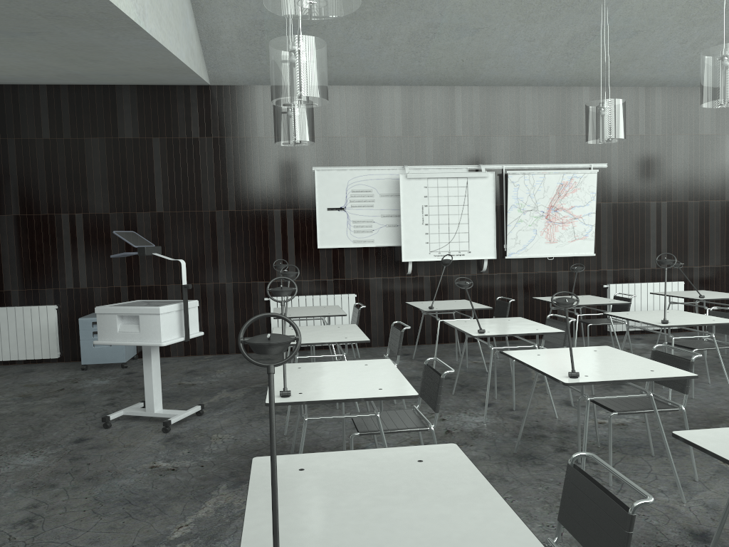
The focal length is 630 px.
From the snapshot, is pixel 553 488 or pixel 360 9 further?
pixel 360 9

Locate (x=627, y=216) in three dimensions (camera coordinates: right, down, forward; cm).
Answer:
(346, -75, 829)

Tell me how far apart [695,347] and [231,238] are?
16.7ft

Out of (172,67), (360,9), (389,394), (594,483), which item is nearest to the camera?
(594,483)

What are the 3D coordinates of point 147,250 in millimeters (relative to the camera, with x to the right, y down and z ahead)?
(-1614, -172, 4701)

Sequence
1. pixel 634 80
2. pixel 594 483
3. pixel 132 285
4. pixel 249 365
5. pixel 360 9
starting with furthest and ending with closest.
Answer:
pixel 634 80 > pixel 132 285 > pixel 249 365 > pixel 360 9 > pixel 594 483

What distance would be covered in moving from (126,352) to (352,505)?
5981 millimetres

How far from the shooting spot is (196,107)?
755 centimetres

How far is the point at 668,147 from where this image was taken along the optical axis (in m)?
8.33

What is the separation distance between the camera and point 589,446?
4.08 m

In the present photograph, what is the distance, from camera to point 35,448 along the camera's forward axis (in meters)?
4.34

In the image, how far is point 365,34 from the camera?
6810mm

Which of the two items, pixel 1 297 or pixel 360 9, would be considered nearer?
pixel 360 9

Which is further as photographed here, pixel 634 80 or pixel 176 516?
pixel 634 80

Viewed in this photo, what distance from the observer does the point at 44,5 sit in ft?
10.4

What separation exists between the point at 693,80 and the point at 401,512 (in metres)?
8.35

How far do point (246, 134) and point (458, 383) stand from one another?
13.0 ft

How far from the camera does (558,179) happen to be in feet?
26.2

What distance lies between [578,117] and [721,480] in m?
5.71

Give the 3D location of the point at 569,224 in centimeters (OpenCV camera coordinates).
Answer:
(262, -62, 809)

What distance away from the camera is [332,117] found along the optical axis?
25.5ft

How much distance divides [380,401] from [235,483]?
1169 millimetres

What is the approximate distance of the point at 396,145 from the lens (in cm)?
787
